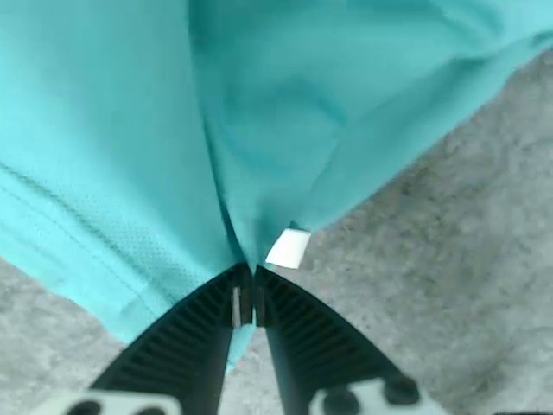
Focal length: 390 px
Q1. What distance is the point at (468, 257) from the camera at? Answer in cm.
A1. 16.1 centimetres

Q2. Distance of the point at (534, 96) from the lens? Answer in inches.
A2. 5.1 inches

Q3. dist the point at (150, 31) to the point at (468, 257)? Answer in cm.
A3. 14.3 centimetres

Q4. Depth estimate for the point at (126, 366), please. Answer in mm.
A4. 85 millimetres

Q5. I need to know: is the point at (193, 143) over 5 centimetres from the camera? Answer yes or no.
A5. yes

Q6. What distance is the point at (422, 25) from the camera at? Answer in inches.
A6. 4.3 inches

